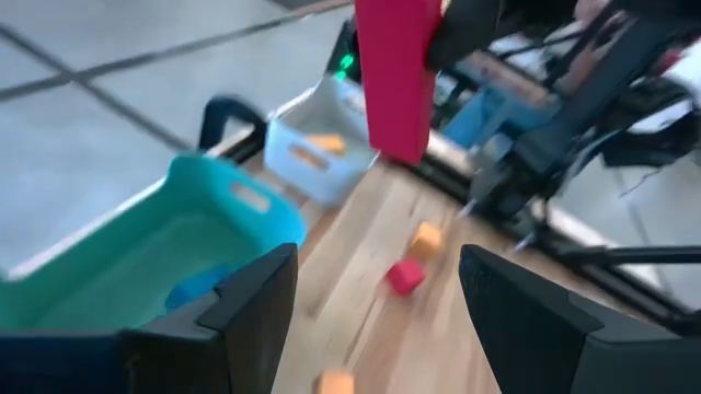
Prompt: If this image were rotated a full 360 degrees, on which side of the red block seen at (x=405, y=277) would the small blue block seen at (x=195, y=286) be, right or left?
Response: left

Prompt: To remove the small blue block seen at (x=195, y=286) from the shot by discarding one half, right or left, which half goes?
Response: left

Prompt: If you covered the right half of this photo with your hand, would most of the teal bin seen at (x=213, y=220) still be visible?
Response: yes

Prompt: If the camera swivels sideways, in which direction, left or right, is the teal bin seen at (x=213, y=220) lost before it is ever centred?
Response: right

Prompt: Would a sideways shift to the camera's right take the gripper toward or away from the red block seen at (x=405, y=277)?
Response: toward

